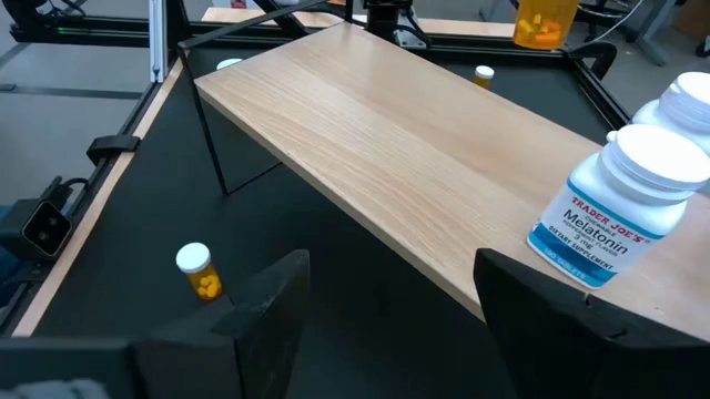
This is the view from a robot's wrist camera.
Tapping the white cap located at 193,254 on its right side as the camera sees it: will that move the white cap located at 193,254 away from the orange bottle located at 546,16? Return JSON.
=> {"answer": "yes"}
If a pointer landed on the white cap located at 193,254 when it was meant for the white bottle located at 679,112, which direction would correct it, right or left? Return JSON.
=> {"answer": "right"}
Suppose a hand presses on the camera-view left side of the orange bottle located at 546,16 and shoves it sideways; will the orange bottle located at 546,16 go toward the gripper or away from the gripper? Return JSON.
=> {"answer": "away from the gripper"}
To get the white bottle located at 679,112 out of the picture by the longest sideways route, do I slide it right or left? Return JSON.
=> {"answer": "left"}
